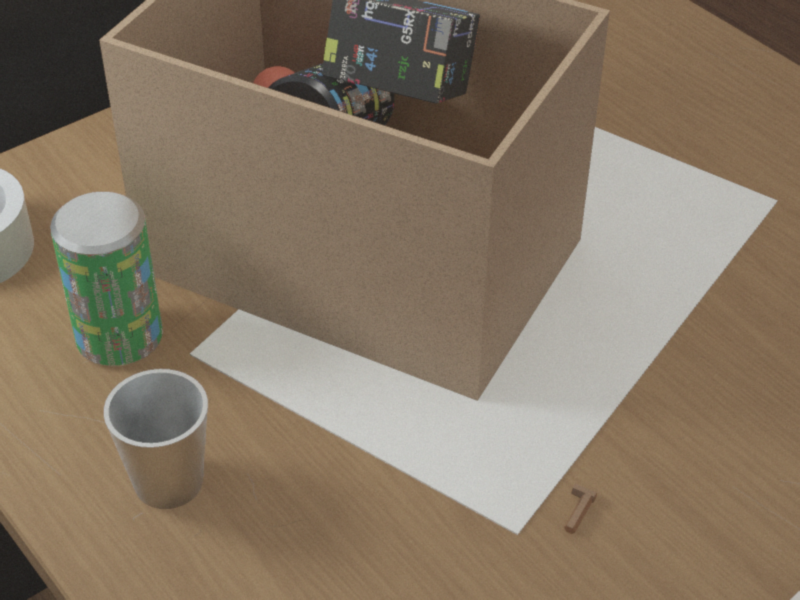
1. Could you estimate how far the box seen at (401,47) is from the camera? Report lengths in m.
1.001
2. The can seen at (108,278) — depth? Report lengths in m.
1.002
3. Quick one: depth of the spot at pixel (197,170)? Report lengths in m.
1.028
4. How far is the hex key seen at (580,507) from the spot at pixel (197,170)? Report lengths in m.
0.362
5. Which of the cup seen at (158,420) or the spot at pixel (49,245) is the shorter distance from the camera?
cup seen at (158,420)
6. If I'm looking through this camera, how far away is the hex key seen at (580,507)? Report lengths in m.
0.969
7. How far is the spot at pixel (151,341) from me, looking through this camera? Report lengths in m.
1.068
